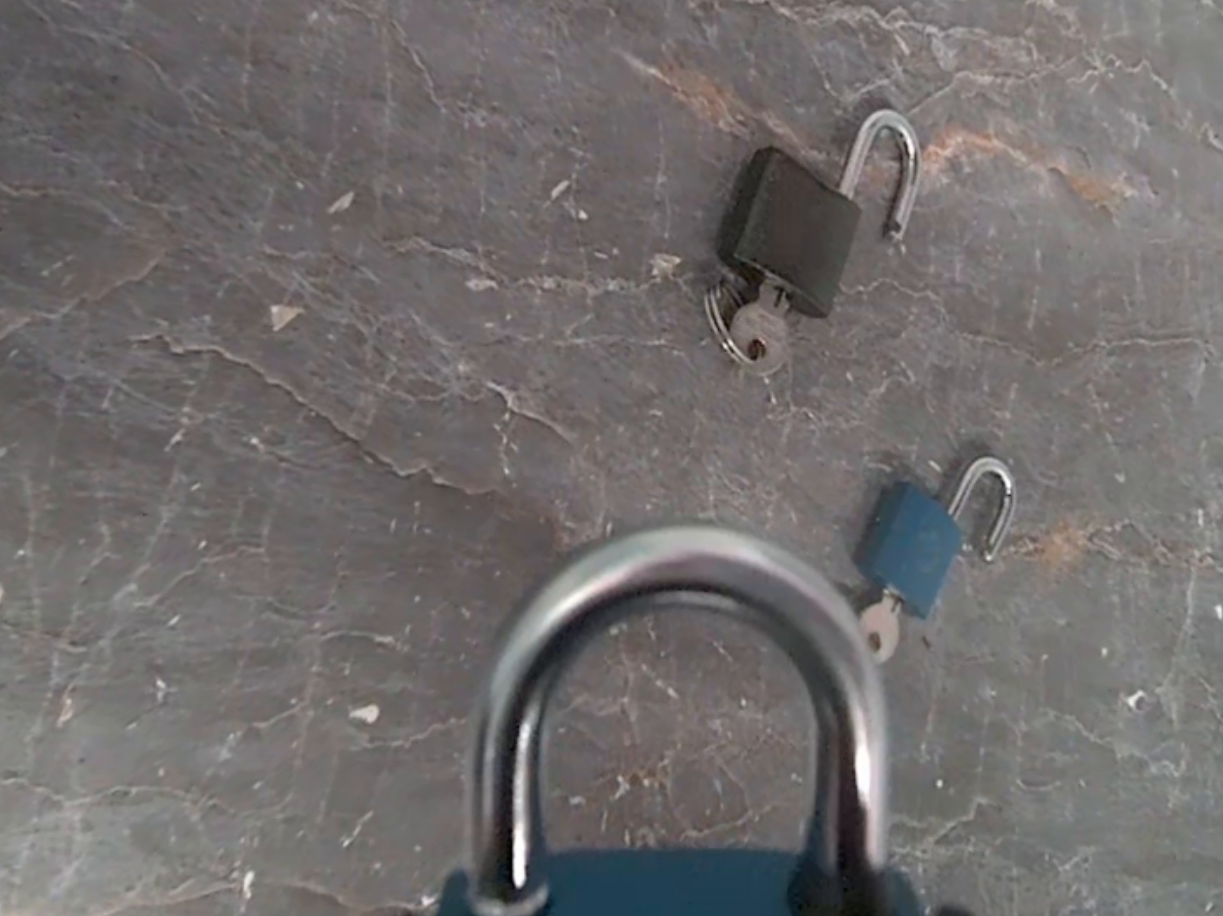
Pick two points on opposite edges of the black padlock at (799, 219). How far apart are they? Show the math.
Physical size ≈ 3.4 cm
Opposite edges: (744, 168), (847, 262)
Size in pixels = √((847 - 744)² + (262 - 168)²) = 139 px
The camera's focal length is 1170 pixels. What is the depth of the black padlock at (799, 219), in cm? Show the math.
Depth = focal length × physical size / size in pixels = 1170 × 3.4 / 139 = 28.6 cm
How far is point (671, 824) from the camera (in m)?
0.270
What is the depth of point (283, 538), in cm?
22.8
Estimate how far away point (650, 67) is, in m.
0.276
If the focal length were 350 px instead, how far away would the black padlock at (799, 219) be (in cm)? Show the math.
Depth = focal length × physical size / size in pixels = 350 × 3.4 / 139 = 8.6 cm
